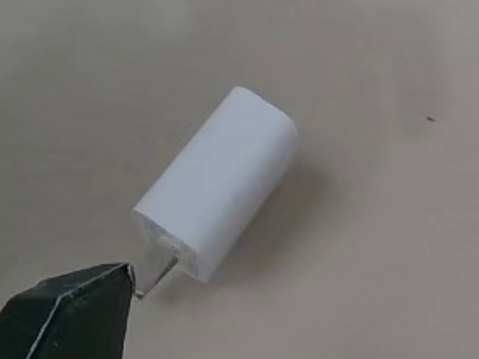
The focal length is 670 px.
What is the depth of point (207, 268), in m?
0.180
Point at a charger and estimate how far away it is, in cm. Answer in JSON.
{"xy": [217, 182], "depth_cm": 18.1}
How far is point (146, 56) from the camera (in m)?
0.225
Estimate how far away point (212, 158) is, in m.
0.183
